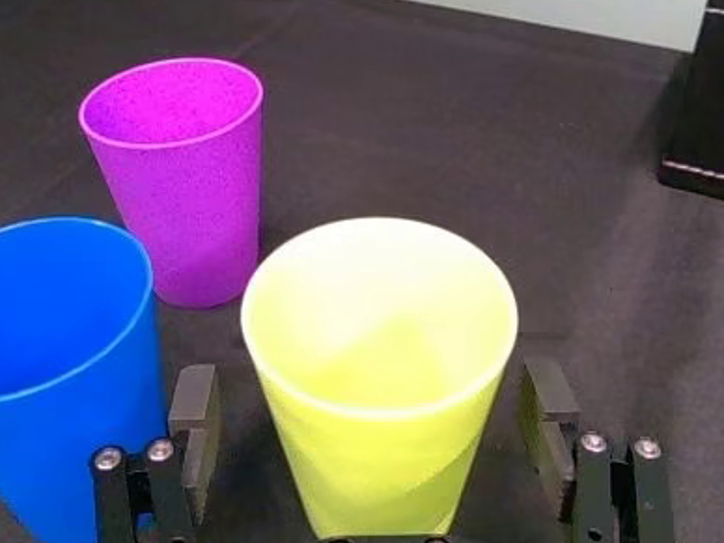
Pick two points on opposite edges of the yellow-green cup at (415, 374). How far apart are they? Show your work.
Real span ≈ 5.1 cm
Edges: (260, 380), (502, 372)
Span in pixels = √((502 − 260)² + (380 − 372)²) = 242 px
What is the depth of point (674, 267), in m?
0.296
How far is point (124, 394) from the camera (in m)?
0.175
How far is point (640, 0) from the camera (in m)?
0.696
